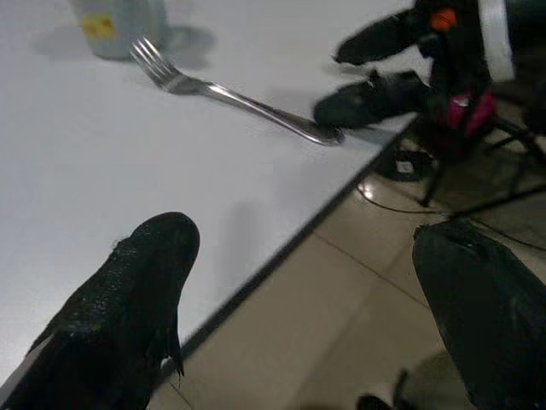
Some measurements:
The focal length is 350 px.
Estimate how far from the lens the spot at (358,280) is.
0.897 meters
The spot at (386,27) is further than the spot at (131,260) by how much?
0.170 meters
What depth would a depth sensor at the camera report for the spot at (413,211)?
1.015 meters
